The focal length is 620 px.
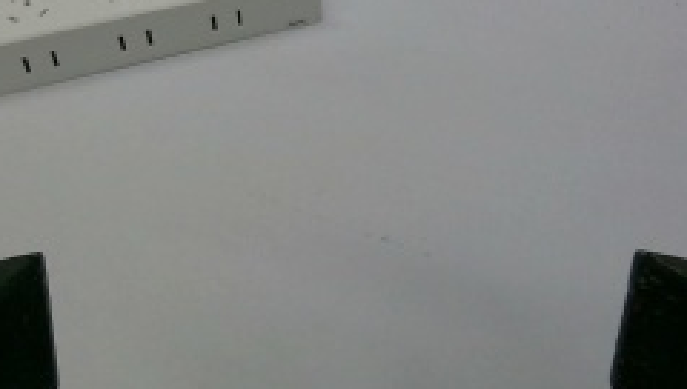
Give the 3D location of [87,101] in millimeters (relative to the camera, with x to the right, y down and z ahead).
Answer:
(-113, -41, 267)

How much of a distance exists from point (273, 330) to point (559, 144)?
13.5cm

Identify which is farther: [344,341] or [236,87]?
[236,87]

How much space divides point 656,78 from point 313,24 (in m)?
0.156

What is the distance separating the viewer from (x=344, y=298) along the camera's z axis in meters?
0.189

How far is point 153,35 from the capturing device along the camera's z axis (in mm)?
286

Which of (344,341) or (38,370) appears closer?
(38,370)

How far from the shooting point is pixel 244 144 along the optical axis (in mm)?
245

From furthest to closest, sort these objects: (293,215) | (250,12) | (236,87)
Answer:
(250,12) > (236,87) > (293,215)

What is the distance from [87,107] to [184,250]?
0.103m

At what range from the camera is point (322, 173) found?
0.232 m

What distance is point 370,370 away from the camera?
6.72 inches

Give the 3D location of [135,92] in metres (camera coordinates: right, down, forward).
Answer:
(-0.093, -0.045, 0.272)

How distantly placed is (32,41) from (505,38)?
0.215 m

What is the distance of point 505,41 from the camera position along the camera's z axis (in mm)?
304

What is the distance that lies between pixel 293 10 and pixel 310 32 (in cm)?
1.4

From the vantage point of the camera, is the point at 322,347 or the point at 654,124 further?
the point at 654,124

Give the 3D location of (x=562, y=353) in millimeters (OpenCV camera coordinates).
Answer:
(60, 44, 176)

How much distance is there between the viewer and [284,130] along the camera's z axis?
252 millimetres

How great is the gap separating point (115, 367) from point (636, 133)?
0.207 m

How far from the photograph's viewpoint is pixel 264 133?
251 millimetres

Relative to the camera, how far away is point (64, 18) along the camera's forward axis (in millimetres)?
273

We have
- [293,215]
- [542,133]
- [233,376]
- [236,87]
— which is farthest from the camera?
[236,87]
